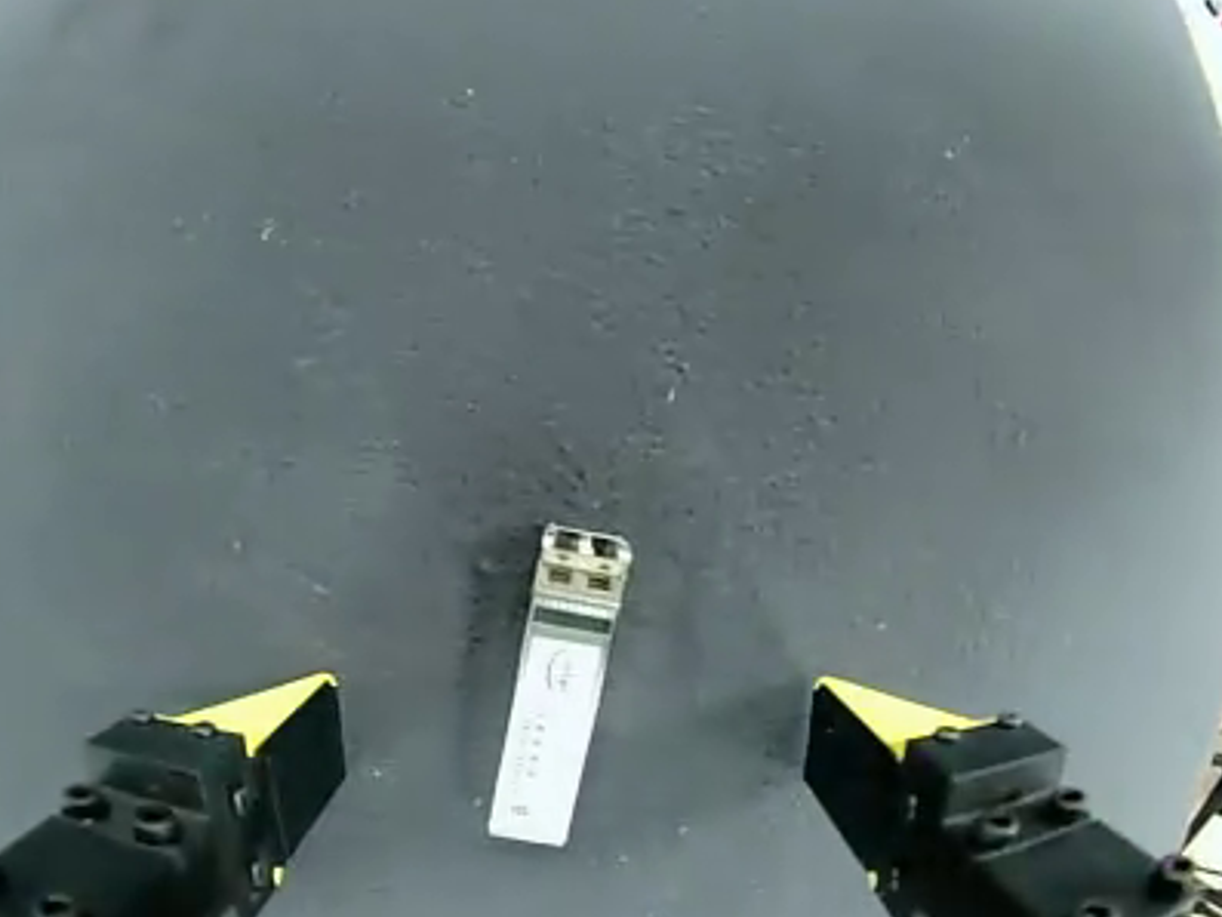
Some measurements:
Question: How wide do my fingers need to spread to hold the optical module (inches)? Number only.
Answer: 0.6

Question: What's the distance to the optical module from the camera position (inches)? Number only.
Answer: 3.9

